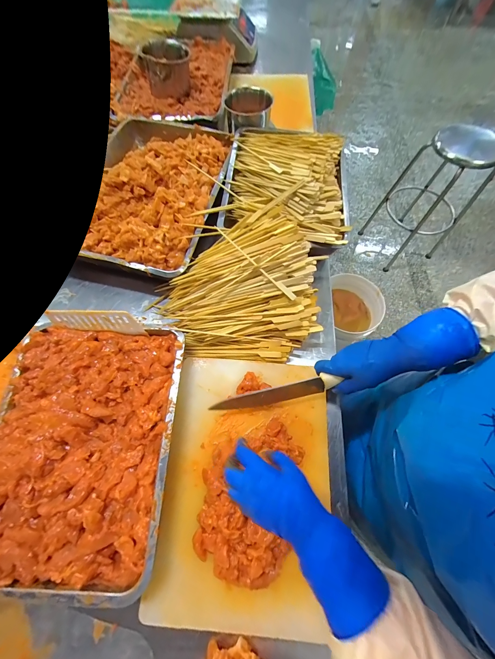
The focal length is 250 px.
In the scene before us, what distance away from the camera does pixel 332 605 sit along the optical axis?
251mm

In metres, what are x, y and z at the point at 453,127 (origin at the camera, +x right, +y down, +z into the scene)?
(0.900, -0.881, 1.080)

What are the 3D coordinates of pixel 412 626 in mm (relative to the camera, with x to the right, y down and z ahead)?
(151, 271, 225)

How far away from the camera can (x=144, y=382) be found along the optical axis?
44.5 centimetres

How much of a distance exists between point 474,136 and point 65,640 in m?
1.944

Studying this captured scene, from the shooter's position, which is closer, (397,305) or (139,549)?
(139,549)

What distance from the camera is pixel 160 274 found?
1.656ft

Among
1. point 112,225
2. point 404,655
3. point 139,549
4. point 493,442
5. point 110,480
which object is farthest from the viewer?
point 112,225

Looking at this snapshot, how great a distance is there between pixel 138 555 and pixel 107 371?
0.273 meters

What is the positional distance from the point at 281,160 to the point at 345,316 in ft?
2.679

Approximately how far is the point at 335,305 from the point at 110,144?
1.049m

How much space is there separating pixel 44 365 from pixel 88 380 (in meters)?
0.083

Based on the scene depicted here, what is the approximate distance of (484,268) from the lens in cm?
158.6

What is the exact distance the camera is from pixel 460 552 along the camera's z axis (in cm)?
18.8

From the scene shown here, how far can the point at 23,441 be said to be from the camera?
380 mm

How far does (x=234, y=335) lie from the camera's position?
1.562ft

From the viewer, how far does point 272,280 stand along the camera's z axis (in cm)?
44.8

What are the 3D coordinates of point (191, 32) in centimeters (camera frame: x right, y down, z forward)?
(-22.8, -121.1, 100.7)

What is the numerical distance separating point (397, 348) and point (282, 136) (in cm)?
61.8

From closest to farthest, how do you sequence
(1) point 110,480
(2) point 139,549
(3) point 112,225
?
(2) point 139,549 < (1) point 110,480 < (3) point 112,225

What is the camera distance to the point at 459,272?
5.165ft

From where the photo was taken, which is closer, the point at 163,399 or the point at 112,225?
the point at 163,399

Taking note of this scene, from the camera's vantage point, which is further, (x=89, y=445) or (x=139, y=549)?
(x=89, y=445)
